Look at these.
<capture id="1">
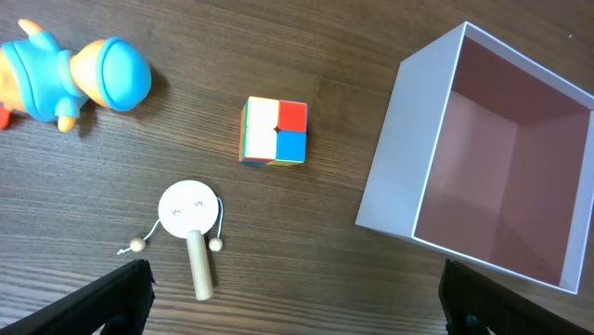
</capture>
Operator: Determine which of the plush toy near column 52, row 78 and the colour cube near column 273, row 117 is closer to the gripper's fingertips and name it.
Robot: the colour cube
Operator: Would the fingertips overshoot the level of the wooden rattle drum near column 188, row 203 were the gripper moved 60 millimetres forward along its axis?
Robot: no
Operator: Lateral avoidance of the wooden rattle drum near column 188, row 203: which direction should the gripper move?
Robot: right
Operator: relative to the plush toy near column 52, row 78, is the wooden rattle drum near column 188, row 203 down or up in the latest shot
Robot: down
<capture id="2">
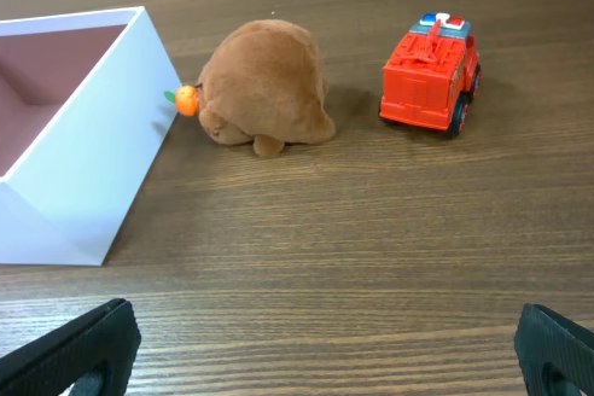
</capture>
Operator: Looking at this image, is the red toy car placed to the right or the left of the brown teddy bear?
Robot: right
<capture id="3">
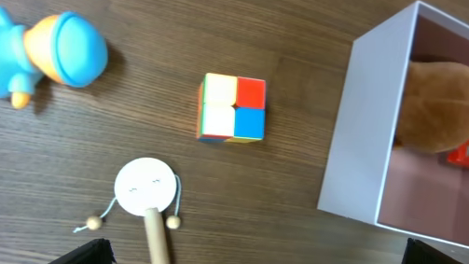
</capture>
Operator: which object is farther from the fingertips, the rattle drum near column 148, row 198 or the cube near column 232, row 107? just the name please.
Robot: the rattle drum
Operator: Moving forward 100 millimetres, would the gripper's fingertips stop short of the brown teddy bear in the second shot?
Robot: yes
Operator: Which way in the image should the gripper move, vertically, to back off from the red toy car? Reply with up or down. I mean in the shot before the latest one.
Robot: down
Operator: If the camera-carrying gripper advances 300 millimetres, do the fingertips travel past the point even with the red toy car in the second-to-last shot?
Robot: yes
